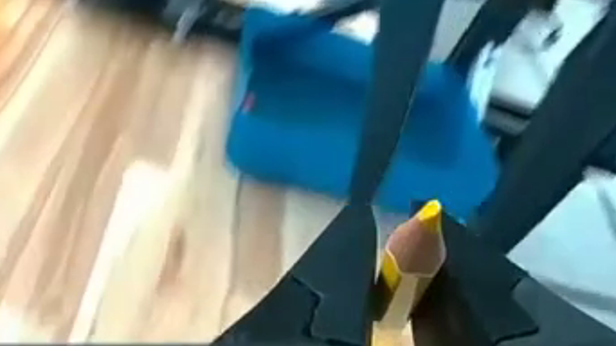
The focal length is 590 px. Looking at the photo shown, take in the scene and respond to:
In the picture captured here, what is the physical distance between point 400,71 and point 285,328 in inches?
3.12

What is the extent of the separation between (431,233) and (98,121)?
1.466ft

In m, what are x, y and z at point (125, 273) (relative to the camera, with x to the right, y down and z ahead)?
(-0.123, 0.067, 0.408)

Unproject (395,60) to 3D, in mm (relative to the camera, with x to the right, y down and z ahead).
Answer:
(20, -25, 129)

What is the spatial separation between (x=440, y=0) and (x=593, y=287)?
213.9cm

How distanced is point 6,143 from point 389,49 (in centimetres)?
39.5

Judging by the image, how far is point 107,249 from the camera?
415 millimetres

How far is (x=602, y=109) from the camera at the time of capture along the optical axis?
0.124 meters

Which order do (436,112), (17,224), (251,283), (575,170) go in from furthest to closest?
(436,112) > (251,283) > (17,224) > (575,170)

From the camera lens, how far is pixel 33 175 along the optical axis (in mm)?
431

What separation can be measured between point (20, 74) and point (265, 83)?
0.742 feet

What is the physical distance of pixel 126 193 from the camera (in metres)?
0.453

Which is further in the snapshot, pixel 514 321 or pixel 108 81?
pixel 108 81

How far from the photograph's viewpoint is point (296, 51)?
0.614 m

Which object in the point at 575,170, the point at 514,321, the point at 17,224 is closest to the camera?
the point at 514,321

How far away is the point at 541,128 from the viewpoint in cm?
12.8

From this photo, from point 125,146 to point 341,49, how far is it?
0.830 feet

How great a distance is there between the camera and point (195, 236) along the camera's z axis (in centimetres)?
44.9

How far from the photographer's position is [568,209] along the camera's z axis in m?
2.256

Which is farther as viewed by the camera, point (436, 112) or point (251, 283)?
point (436, 112)

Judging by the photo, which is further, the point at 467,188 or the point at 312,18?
the point at 312,18

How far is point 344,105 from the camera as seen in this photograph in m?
0.633

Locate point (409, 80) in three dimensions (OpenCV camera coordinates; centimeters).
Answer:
(2.3, -2.1, 12.8)
